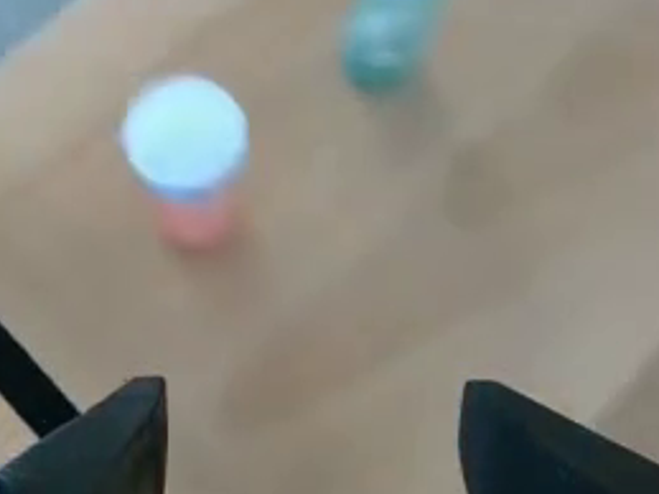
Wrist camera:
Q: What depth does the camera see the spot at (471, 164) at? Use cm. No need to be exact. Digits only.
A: 25
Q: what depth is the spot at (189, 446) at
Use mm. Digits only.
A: 222
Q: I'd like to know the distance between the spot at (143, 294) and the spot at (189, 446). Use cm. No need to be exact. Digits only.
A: 4
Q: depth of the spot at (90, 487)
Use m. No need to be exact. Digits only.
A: 0.07
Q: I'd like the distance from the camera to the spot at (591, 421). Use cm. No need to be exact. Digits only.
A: 23
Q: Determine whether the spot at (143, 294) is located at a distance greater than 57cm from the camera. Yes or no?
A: no
